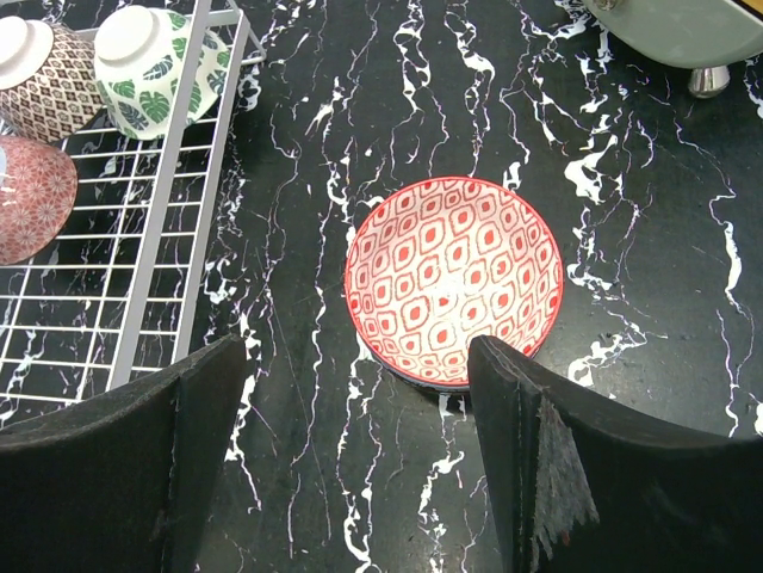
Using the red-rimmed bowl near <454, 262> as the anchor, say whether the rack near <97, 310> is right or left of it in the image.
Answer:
left
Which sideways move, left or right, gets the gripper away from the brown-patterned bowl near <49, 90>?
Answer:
right
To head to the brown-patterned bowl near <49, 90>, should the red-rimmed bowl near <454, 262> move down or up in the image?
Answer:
up
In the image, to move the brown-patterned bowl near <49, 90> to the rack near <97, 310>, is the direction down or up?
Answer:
down
